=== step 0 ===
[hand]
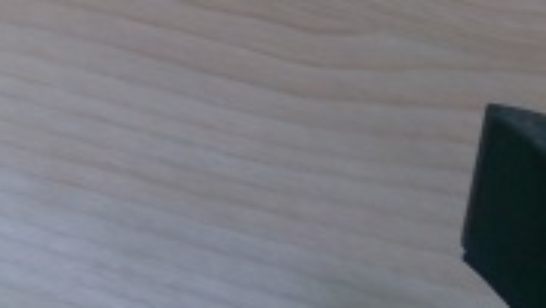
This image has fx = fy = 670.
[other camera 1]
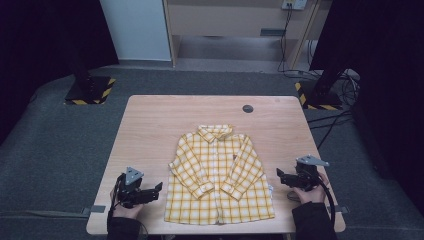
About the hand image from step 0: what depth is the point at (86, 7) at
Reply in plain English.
15.6 cm, roughly.
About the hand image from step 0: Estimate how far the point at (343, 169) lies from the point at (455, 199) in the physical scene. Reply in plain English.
It comes to 2.3 cm.
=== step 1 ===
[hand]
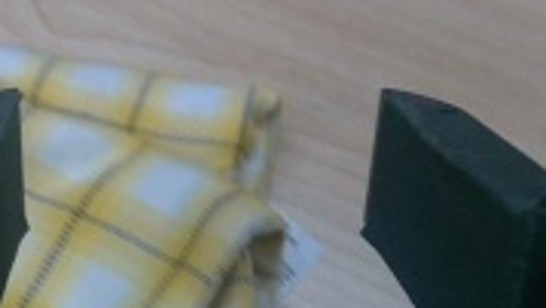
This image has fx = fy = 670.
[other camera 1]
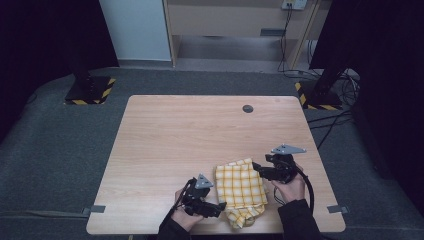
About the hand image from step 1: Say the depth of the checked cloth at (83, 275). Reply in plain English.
It's roughly 14.5 cm from the lens.
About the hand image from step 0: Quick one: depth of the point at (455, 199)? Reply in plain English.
Approximately 14.5 cm.
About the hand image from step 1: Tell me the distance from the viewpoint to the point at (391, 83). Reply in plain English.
Somewhere near 21.1 cm.
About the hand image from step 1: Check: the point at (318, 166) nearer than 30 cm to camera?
Yep.
